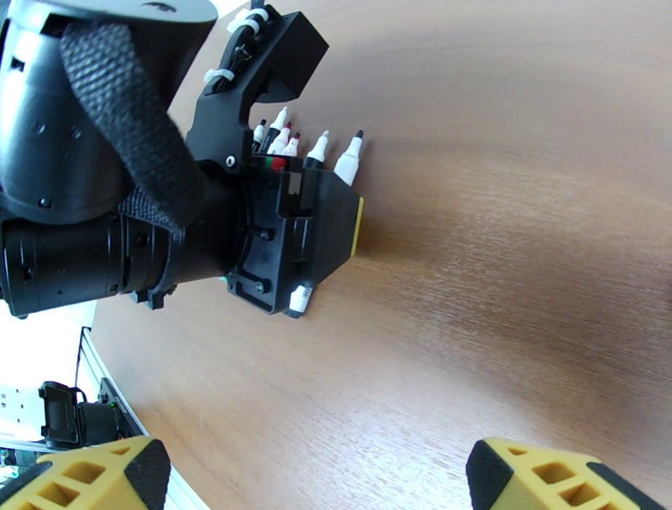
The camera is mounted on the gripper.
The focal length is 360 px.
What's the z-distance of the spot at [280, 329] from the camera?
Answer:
Roughly 253 millimeters.
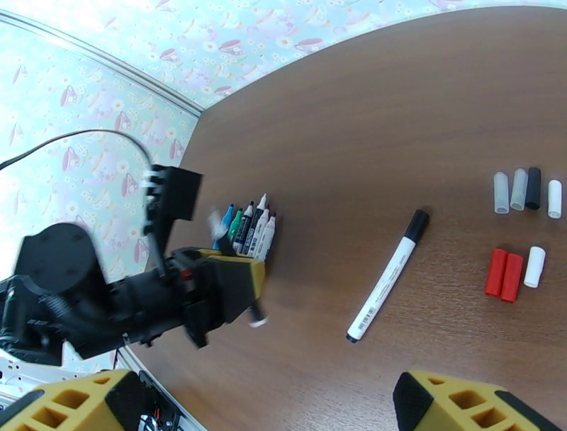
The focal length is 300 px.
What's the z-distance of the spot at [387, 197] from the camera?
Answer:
Roughly 308 millimeters.
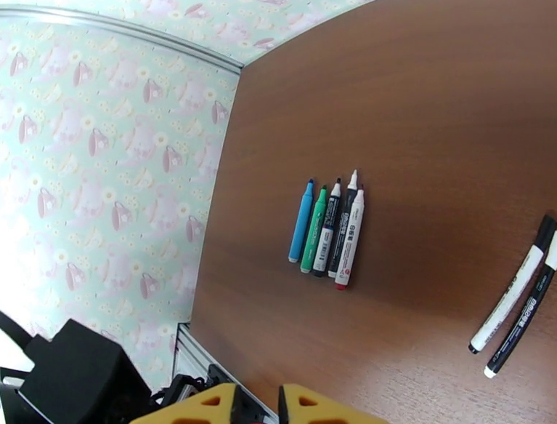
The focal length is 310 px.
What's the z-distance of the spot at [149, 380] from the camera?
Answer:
Roughly 699 millimeters.
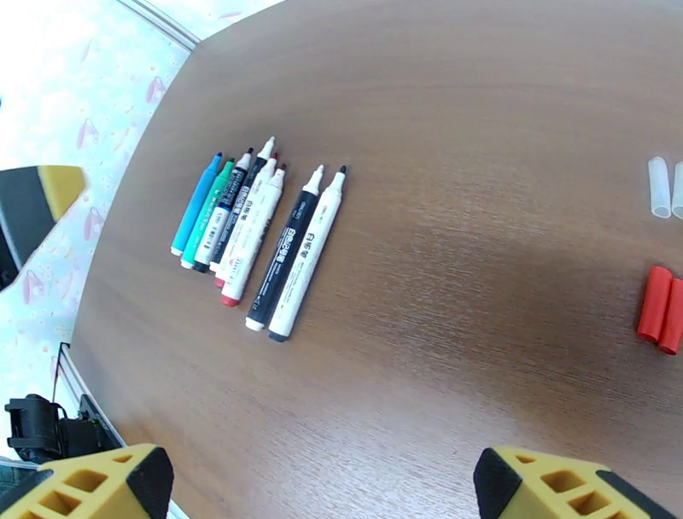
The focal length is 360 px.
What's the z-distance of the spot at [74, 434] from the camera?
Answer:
Roughly 337 millimeters.
